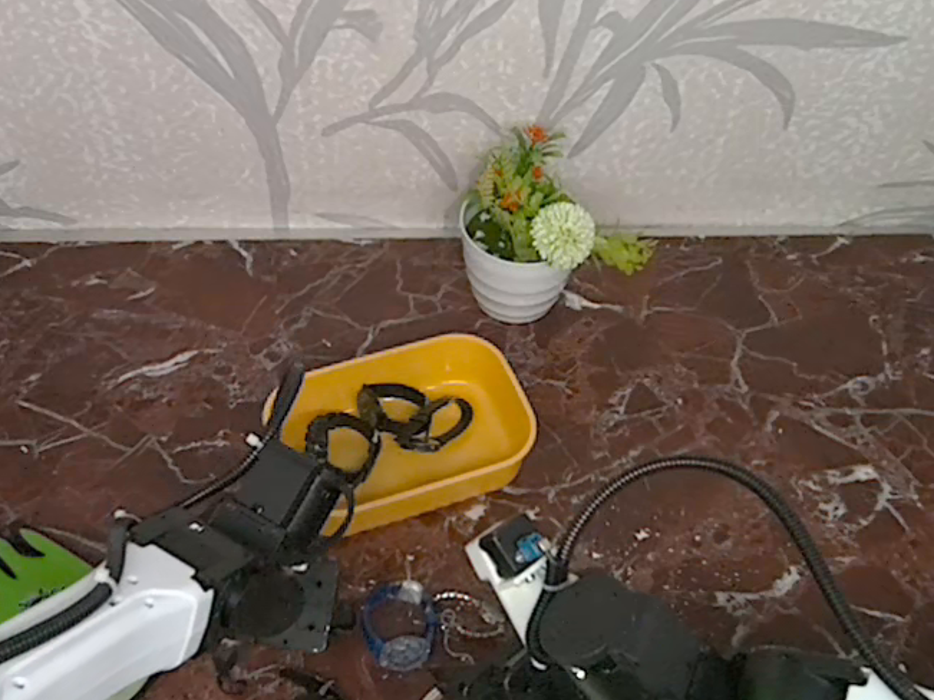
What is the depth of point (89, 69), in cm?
109.4
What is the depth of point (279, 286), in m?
1.19
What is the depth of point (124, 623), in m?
0.55
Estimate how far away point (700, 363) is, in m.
1.12
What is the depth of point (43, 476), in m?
1.03
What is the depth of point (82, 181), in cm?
121.4
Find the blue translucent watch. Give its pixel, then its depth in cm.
(403, 627), 93.7 cm
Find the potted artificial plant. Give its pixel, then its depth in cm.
(521, 235), 104.0 cm
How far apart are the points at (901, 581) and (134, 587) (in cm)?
71.2
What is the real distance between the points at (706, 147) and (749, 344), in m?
0.23
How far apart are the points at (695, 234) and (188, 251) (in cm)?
59.6
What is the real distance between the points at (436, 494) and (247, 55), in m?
0.49
